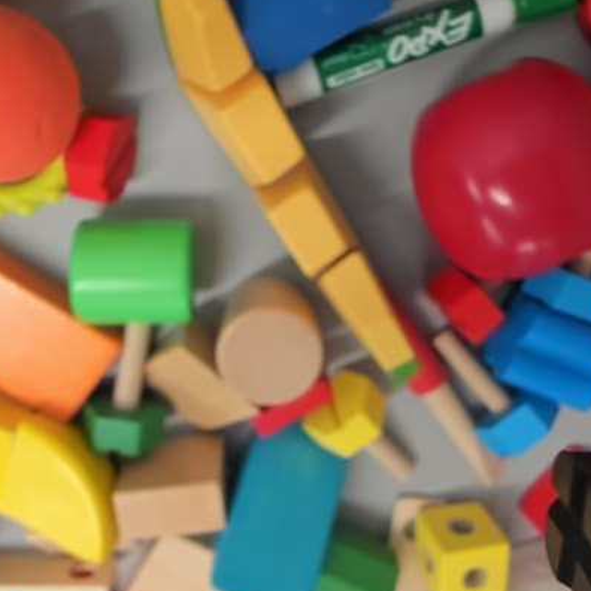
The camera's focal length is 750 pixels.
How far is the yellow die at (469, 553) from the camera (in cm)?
33.8
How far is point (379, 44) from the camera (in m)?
0.288
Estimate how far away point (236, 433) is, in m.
0.354
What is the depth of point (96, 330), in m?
0.317
